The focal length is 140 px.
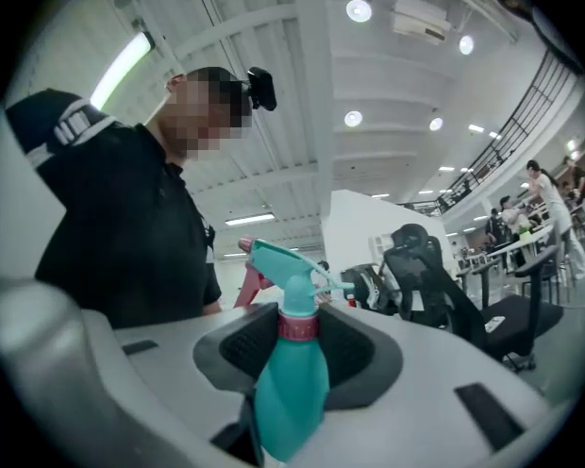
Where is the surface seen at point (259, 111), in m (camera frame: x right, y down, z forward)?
(-0.383, -1.355, 1.280)

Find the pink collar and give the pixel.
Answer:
(297, 325)

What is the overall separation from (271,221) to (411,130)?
6.030 m

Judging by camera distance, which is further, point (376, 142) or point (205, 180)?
point (376, 142)

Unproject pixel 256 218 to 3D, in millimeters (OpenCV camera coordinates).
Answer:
(-793, -339, 3056)

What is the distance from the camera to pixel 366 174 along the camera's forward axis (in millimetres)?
5596

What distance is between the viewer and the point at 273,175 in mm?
2214

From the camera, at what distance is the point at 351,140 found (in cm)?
429.1

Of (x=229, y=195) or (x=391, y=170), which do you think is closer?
(x=229, y=195)

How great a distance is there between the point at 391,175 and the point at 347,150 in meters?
2.536

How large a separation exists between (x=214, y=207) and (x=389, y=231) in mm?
4570

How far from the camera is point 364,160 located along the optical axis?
5077mm

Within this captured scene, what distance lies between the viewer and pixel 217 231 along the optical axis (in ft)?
14.495

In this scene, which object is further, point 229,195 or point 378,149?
point 378,149

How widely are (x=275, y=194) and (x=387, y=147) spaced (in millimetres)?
5049

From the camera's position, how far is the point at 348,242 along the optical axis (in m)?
3.459

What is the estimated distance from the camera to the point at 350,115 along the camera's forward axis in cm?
314.4

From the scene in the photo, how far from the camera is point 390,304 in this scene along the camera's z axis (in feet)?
4.280
